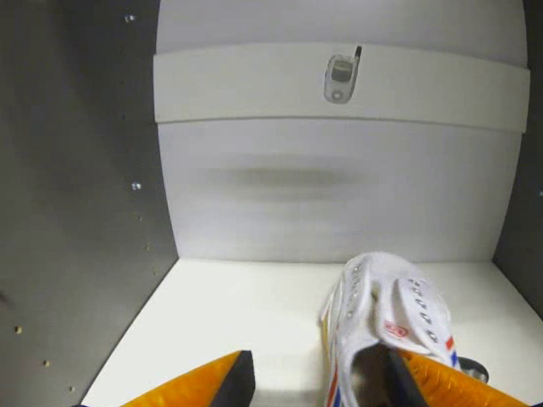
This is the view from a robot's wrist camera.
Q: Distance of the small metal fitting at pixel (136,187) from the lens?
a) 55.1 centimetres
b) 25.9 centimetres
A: b) 25.9 centimetres
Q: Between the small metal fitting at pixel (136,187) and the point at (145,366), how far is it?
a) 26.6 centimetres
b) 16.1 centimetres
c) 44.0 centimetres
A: b) 16.1 centimetres
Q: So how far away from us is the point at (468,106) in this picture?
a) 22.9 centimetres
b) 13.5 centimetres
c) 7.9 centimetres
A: a) 22.9 centimetres
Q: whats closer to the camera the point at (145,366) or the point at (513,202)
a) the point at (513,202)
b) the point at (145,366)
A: b) the point at (145,366)
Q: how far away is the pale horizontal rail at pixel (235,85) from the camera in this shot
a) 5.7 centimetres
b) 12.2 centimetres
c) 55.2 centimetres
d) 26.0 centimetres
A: d) 26.0 centimetres
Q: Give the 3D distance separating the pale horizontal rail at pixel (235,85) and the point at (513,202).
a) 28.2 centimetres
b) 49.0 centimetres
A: a) 28.2 centimetres
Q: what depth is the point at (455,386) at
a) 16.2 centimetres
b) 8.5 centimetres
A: b) 8.5 centimetres
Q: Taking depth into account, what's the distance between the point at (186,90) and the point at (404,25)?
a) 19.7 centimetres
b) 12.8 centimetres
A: a) 19.7 centimetres
